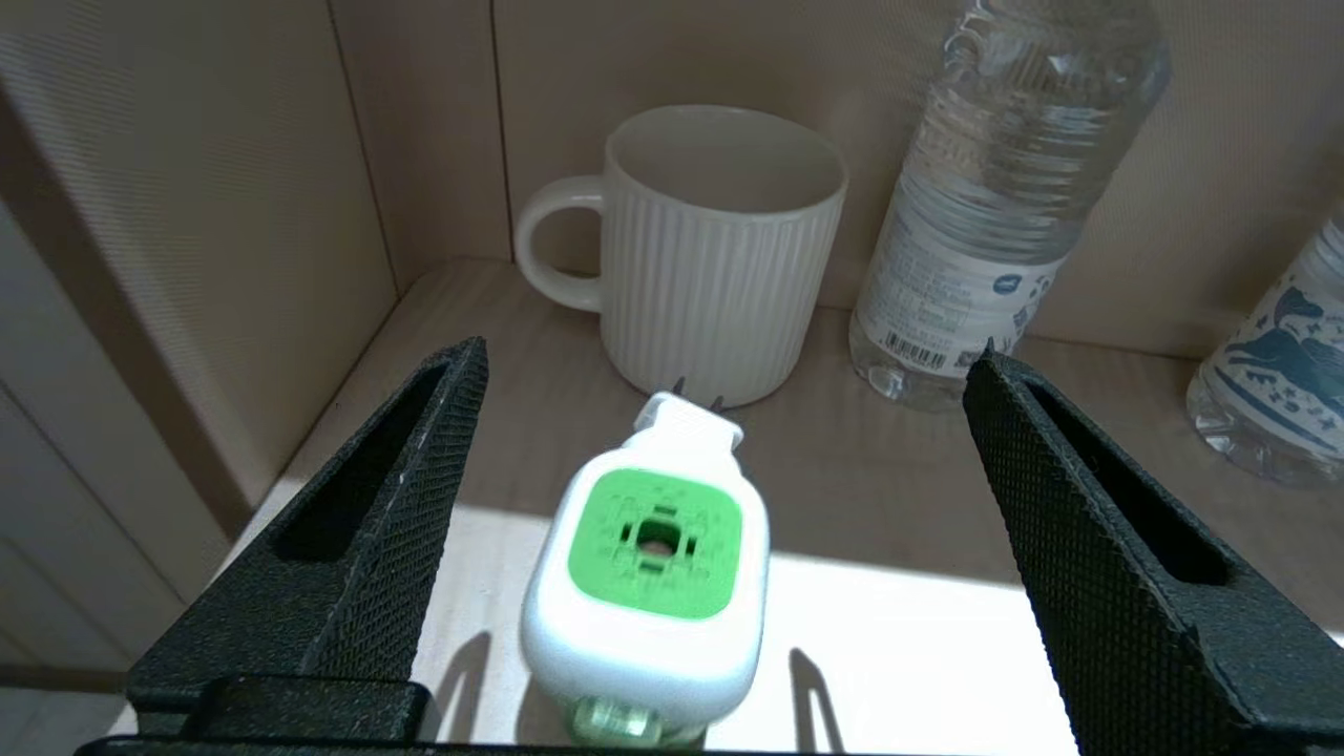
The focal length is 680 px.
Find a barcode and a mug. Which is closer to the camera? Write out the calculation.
Barcode: at (917, 351), depth ≈ 29.0 cm
Mug: at (714, 253), depth ≈ 24.7 cm
Depths: 24.7 < 29.0
Closer to the camera: mug
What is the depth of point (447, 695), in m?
0.203
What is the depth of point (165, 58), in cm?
17.4
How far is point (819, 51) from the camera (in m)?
0.281
